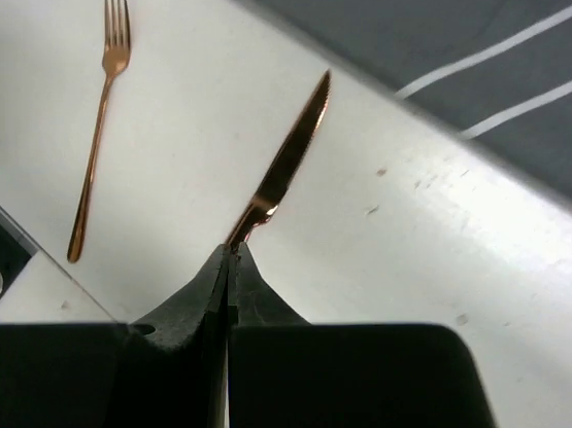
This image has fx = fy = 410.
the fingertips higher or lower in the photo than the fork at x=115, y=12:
lower
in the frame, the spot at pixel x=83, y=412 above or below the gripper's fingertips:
below
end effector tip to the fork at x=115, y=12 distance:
27 cm
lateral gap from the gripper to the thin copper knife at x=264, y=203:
2 cm to the right
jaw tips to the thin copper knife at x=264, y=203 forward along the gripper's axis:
10 cm
